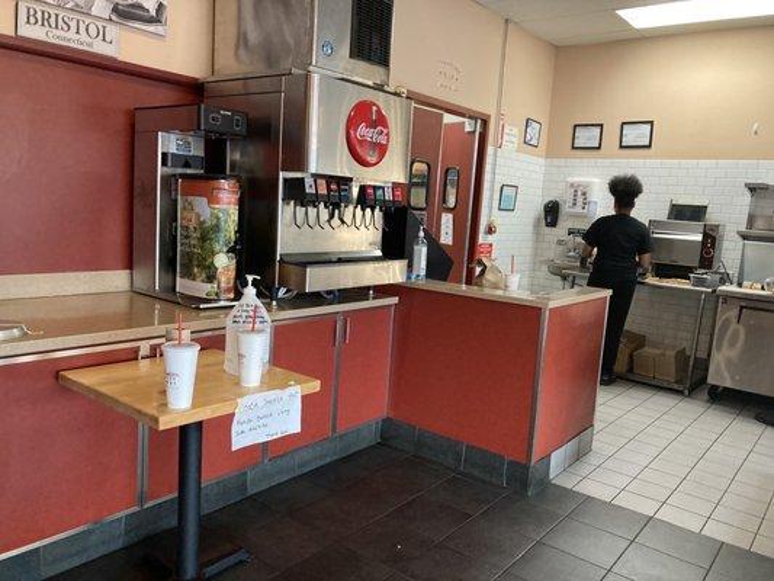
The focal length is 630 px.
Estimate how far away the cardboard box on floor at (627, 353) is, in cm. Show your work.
Edges: (635, 332), (621, 376)
Physical size ≈ 42.0 cm
Apparent size = √((635 − 621)² + (376 − 332)²) = 46 px
Distance = focal length × physical size ÷ apparent size = 630 × 42.0 ÷ 46 = 575.2 cm
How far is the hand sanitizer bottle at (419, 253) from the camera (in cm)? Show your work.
Edges: (421, 225), (417, 280)
Physical size ≈ 32.9 cm
Apparent size = √((421 − 417)² + (280 − 225)²) = 55 px
Distance = focal length × physical size ÷ apparent size = 630 × 32.9 ÷ 55 = 376.9 cm
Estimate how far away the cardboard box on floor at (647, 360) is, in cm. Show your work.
Edges: (646, 346), (641, 376)
Physical size ≈ 27.7 cm
Apparent size = √((646 − 641)² + (376 − 346)²) = 30 px
Distance = focal length × physical size ÷ apparent size = 630 × 27.7 ÷ 30 = 581.7 cm
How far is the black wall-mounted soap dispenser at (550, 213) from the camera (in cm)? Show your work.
Edges: (551, 199), (551, 228)
Physical size ≈ 29.4 cm
Apparent size = 228 − 199 = 29 px
Distance = focal length × physical size ÷ apparent size = 630 × 29.4 ÷ 29 = 638.7 cm
